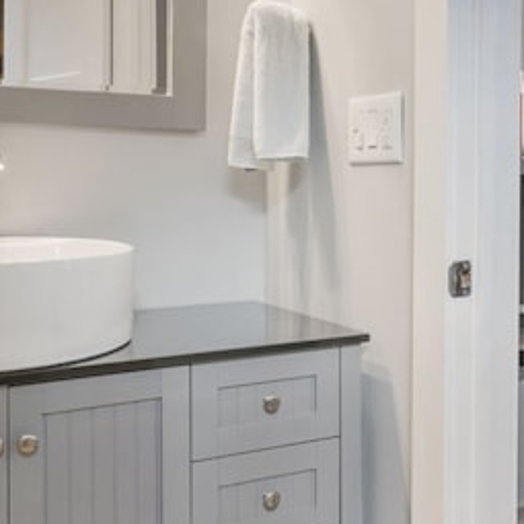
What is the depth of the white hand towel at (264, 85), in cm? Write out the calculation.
Edge pixels: (273, 1), (267, 170)
Real span: about 30.7 cm
Apparent span = sqrt((273 - 267)^2 + (170 - 1)^2) = 169 px
Focal length: about 890 px
Distance from the camera = focal length * real span / apparent span = 890 * 30.7 / 169 = 161.7 cm
